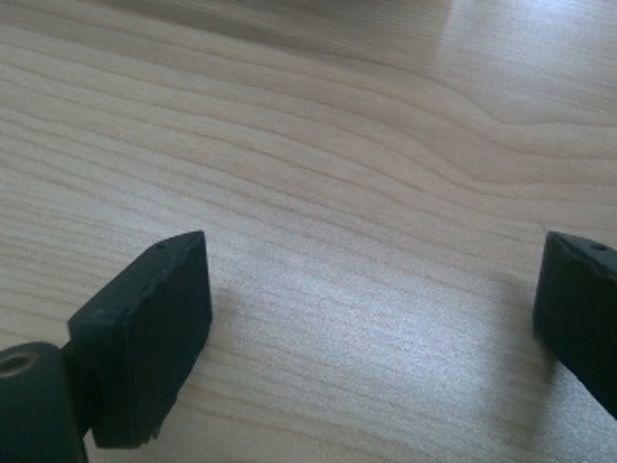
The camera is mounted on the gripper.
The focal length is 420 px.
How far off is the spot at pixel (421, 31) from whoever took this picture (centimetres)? About 15.2 cm.
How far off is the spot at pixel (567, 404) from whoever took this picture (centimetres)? About 9.1 cm.
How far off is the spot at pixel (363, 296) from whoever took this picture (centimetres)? About 10.6 cm.
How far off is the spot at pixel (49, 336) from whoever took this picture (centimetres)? About 10.7 cm.
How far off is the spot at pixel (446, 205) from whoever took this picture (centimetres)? About 11.7 cm.
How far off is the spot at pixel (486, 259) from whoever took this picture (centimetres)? About 10.9 cm.
